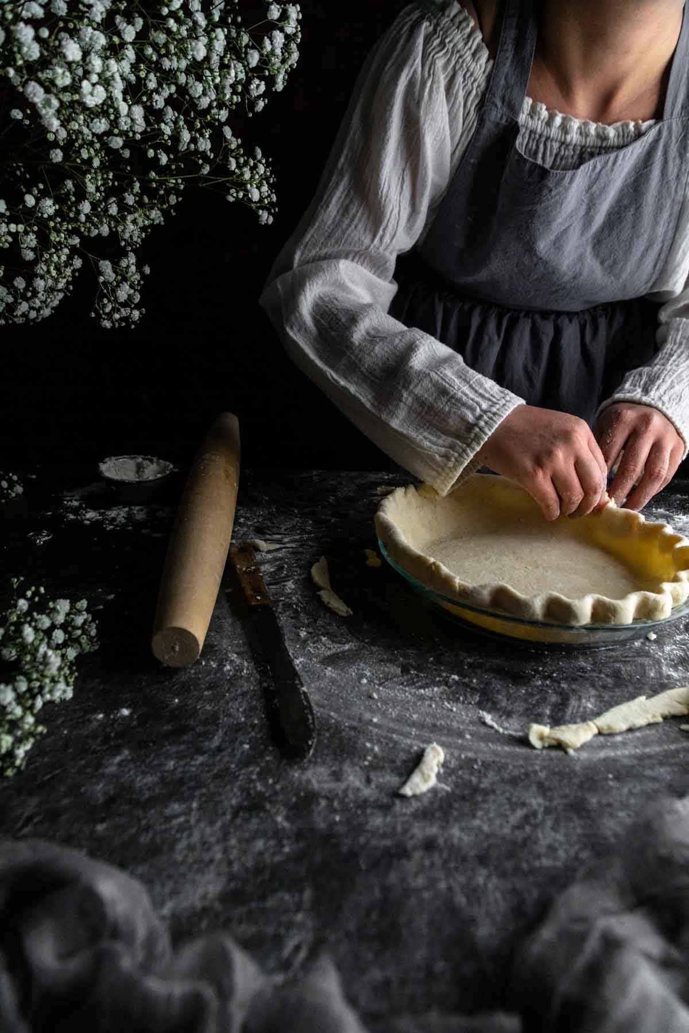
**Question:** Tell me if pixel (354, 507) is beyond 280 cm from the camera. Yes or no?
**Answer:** no

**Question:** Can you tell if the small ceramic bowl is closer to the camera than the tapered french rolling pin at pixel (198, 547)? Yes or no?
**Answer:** no

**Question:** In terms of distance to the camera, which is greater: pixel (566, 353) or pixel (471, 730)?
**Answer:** pixel (566, 353)

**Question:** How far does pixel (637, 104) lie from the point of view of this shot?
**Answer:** approx. 106.8 cm

